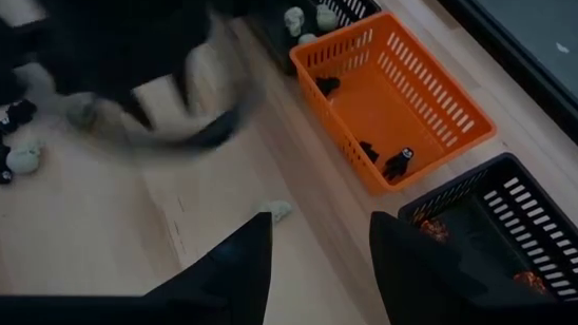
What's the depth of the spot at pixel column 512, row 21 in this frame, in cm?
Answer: roughly 139.9 cm
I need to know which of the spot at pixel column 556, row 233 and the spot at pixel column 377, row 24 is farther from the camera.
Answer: the spot at pixel column 377, row 24
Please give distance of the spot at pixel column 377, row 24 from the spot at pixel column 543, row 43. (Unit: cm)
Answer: roughly 141.5 cm
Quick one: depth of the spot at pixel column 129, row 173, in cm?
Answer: roughly 31.1 cm
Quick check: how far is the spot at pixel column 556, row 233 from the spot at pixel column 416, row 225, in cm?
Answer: roughly 10.1 cm
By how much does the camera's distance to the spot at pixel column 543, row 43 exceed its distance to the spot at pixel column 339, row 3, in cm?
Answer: roughly 97.8 cm
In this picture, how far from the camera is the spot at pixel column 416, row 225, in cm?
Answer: roughly 28.5 cm
